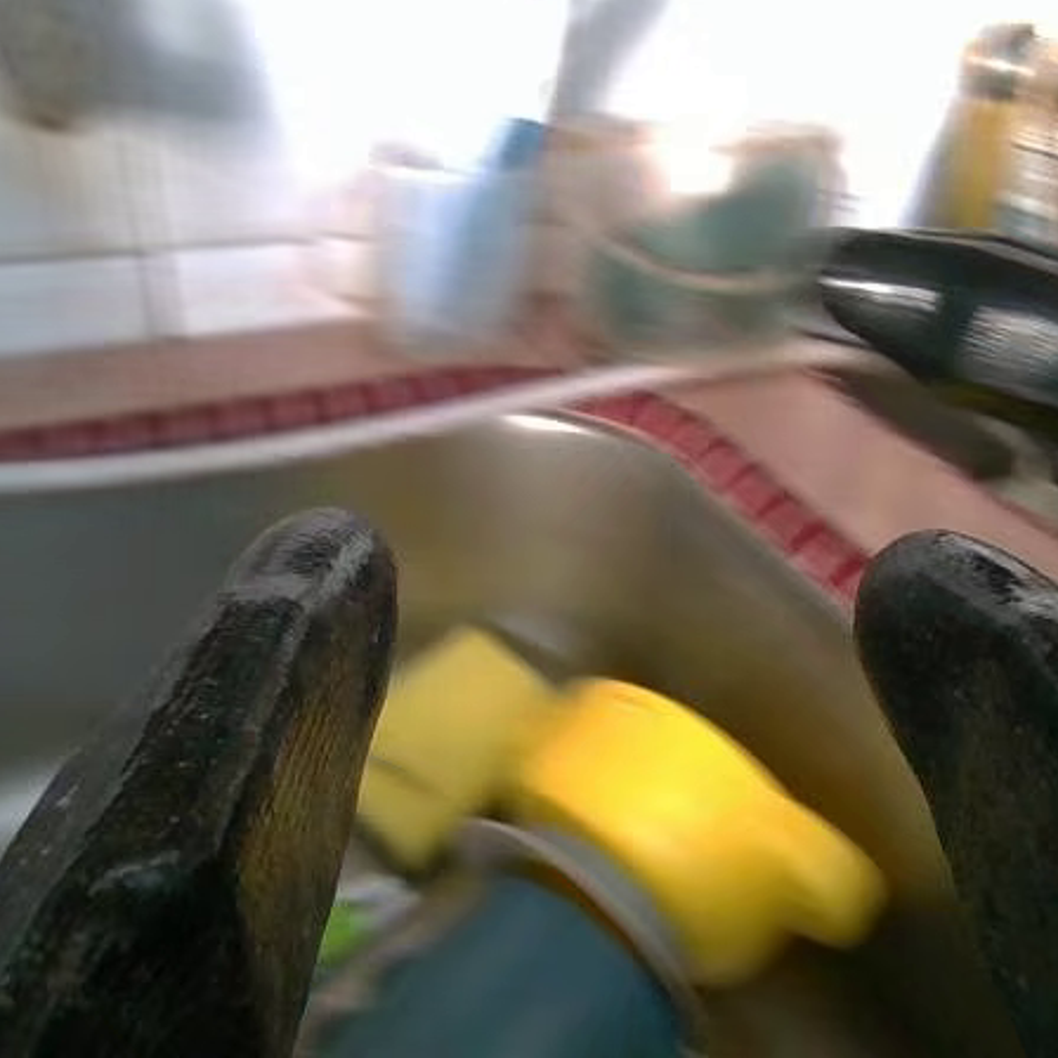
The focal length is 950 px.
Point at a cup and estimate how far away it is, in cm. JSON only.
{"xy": [688, 832], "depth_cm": 28.3}
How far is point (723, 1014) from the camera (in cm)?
29.7
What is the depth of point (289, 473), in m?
0.342
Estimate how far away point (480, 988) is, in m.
0.256
